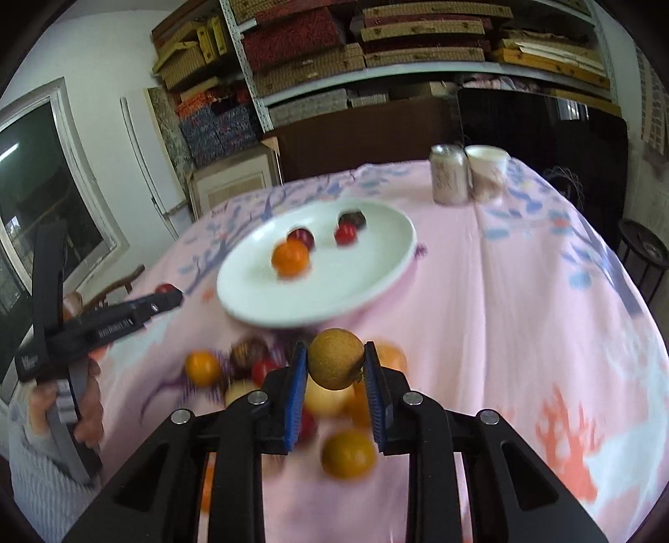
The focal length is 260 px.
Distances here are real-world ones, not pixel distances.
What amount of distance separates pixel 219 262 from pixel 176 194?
1259 millimetres

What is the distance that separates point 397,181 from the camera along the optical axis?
1.571 feet

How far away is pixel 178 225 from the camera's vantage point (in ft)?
4.375

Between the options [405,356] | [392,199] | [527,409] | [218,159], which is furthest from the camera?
[218,159]

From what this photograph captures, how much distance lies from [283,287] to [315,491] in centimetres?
22.8

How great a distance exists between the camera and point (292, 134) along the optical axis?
1.064 meters

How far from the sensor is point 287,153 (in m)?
1.117

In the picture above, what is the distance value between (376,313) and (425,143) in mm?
1001

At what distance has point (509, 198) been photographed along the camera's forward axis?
0.339 metres

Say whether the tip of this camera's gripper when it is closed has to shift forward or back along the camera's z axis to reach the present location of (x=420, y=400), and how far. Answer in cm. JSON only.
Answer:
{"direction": "back", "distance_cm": 5.9}

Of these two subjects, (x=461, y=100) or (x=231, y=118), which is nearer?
(x=461, y=100)

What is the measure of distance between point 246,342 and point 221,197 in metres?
1.304

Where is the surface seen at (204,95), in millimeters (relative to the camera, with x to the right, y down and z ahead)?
(-784, -1130, 1062)

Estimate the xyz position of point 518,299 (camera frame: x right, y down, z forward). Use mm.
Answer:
(176, 14, 204)

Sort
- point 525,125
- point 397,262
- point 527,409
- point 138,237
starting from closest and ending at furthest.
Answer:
point 527,409 → point 397,262 → point 525,125 → point 138,237

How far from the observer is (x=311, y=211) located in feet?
1.331

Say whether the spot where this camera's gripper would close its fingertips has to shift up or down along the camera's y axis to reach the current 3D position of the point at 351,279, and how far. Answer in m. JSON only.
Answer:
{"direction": "up", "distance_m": 0.043}

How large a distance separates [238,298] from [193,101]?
5.077 feet

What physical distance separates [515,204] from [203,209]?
1.514 m

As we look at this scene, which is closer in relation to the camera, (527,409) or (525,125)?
(527,409)

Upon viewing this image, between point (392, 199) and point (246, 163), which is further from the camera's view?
point (246, 163)

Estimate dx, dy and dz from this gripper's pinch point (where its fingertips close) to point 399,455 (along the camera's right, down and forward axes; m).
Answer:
(0.042, 0.080, 0.015)

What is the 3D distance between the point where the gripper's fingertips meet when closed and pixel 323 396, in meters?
0.058

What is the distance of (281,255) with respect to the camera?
0.296 m

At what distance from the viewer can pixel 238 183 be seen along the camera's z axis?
3.988 ft

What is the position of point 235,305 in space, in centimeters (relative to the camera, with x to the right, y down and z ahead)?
(-11.2, 2.2, 27.0)

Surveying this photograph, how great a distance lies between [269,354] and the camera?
0.766 ft
